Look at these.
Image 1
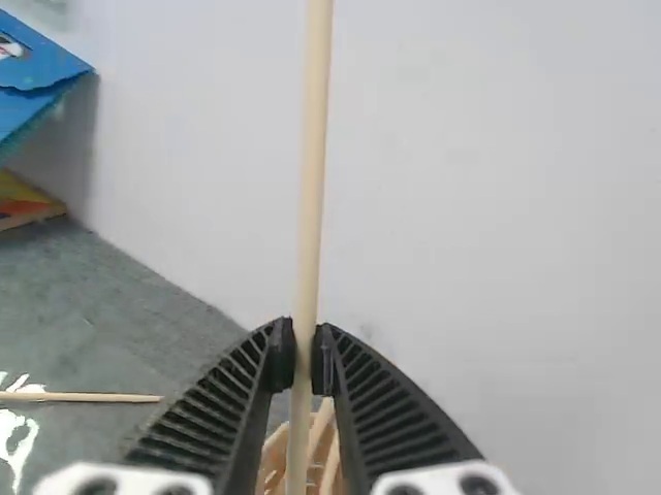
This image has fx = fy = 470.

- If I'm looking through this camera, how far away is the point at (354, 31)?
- 33.2 centimeters
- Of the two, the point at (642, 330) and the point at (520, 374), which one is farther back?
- The point at (520, 374)
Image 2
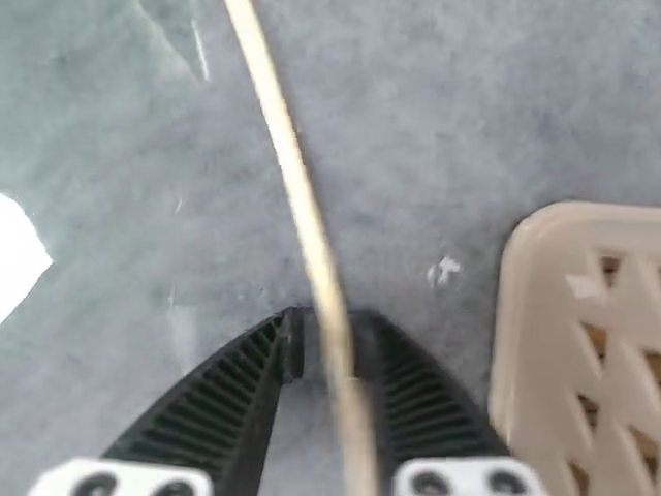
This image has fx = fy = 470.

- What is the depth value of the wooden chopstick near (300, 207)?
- 13.5 centimeters
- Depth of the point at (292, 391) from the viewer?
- 14.2 centimeters
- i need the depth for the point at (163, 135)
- 13.0 centimeters
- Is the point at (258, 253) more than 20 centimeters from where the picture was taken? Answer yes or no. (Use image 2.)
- No
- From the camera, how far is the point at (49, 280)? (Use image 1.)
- 47.7 centimeters
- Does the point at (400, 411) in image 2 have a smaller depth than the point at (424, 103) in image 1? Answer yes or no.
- Yes
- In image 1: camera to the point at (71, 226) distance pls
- 55.8 centimeters
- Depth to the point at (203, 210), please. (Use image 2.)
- 13.4 centimeters
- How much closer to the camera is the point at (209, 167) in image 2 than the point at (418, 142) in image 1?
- 20.8 centimeters
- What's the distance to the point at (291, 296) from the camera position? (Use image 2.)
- 14.0 centimeters
